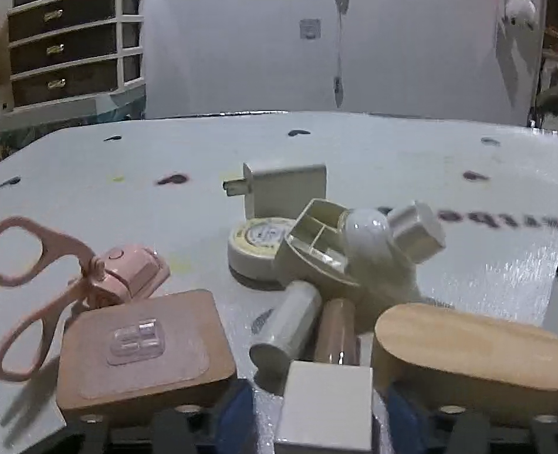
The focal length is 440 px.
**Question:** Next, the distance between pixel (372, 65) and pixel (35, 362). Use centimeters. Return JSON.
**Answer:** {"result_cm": 114.6}

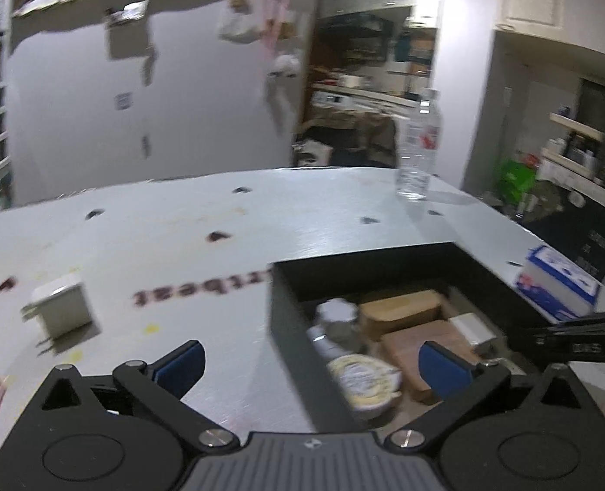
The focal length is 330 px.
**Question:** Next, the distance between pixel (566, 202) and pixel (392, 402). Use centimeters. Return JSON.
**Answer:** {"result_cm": 163.0}

